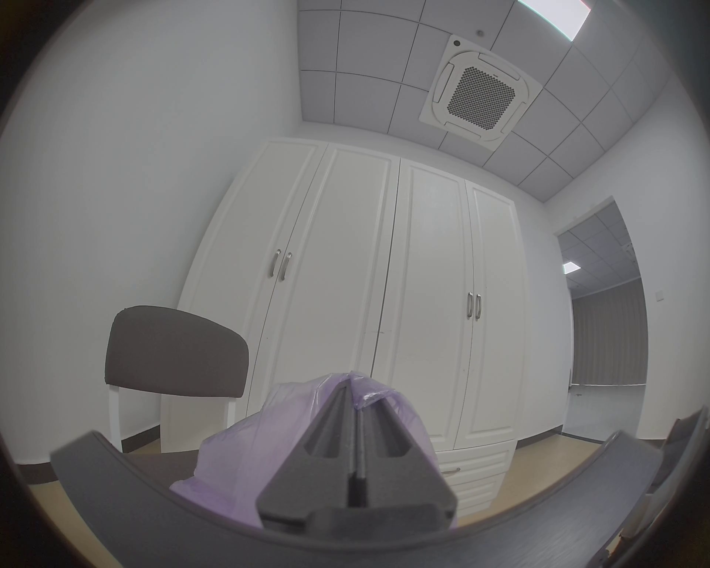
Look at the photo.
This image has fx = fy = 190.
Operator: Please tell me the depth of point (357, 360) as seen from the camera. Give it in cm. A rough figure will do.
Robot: 63
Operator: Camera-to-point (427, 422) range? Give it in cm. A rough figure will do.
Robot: 59
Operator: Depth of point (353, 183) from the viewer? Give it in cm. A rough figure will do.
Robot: 83
